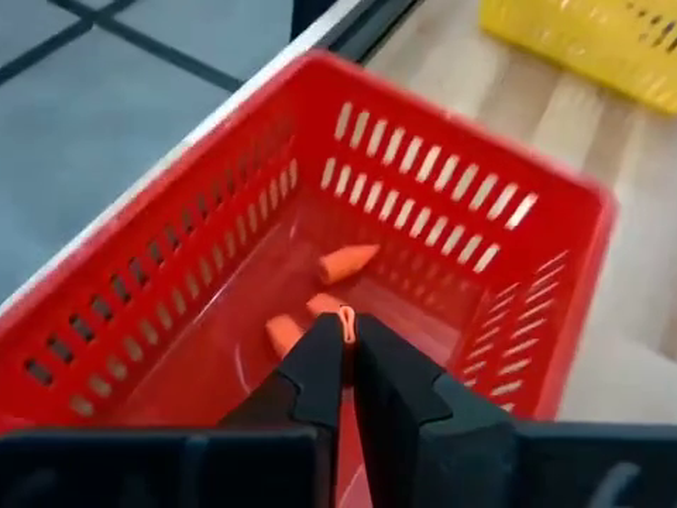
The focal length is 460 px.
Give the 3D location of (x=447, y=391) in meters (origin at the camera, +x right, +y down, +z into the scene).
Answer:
(0.016, 0.020, 0.068)

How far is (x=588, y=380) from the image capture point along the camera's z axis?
170 mm

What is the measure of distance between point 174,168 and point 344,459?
0.10 metres

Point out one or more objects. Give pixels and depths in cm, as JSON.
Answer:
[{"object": "small orange-red eraser", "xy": [347, 321], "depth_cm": 9.8}]

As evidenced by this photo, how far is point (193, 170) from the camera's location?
13.0cm

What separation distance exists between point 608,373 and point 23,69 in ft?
5.81

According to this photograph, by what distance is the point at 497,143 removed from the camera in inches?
5.71

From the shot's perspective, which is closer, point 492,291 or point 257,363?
point 257,363

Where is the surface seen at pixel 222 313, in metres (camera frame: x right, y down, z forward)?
(-0.042, 0.021, 0.161)

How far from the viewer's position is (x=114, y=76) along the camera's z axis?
1432 mm

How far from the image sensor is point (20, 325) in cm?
9.8

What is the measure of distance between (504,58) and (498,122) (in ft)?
0.19

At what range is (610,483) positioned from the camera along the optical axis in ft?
0.12

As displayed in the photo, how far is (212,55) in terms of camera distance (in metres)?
1.54

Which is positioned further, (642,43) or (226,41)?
(226,41)

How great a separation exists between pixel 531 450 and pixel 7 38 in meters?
1.98

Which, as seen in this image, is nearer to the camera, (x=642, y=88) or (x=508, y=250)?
(x=508, y=250)

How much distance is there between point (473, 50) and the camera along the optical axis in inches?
10.72
